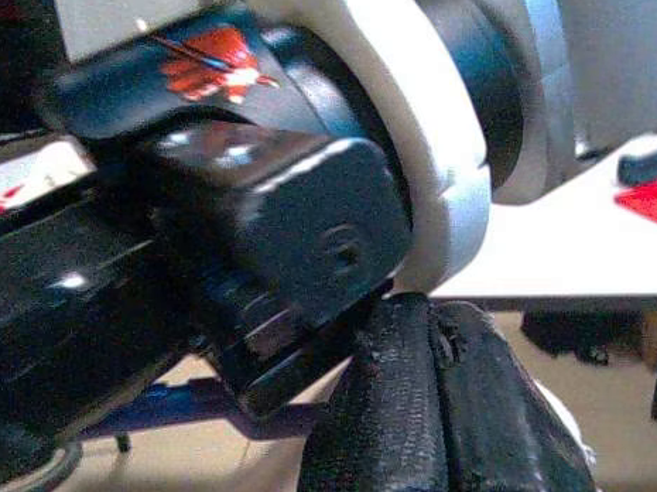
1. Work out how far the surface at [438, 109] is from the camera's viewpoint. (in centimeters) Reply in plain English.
Roughly 8.9 cm.
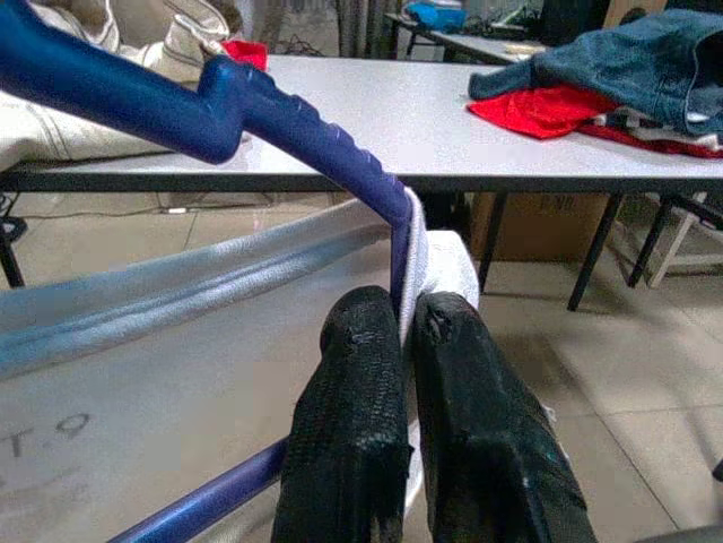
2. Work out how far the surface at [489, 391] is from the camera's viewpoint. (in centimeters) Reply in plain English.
Roughly 6.3 cm.
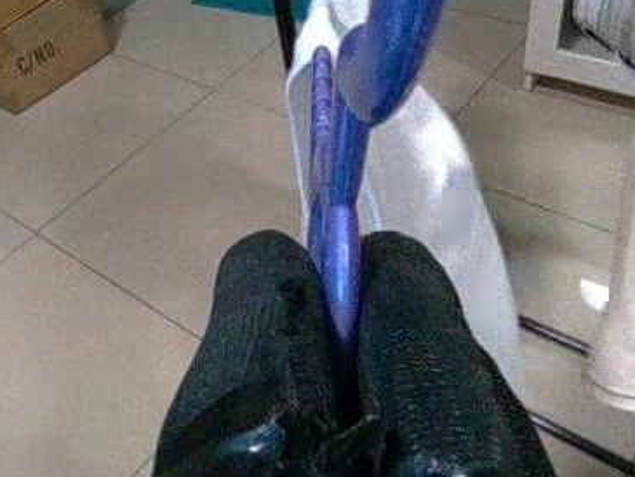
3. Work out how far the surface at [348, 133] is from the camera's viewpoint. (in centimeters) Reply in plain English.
Roughly 7.8 cm.
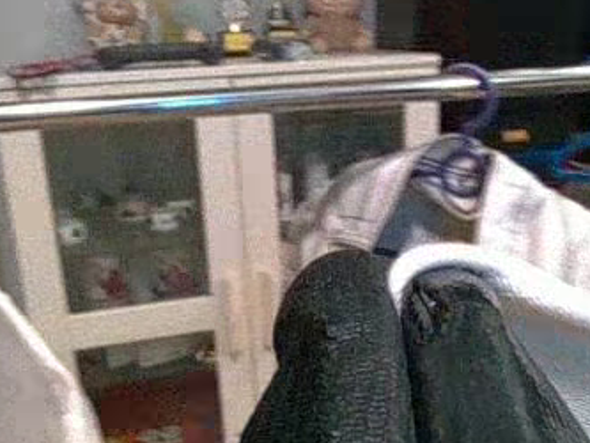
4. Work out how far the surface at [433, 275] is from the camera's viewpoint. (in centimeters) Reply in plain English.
Roughly 8.9 cm.
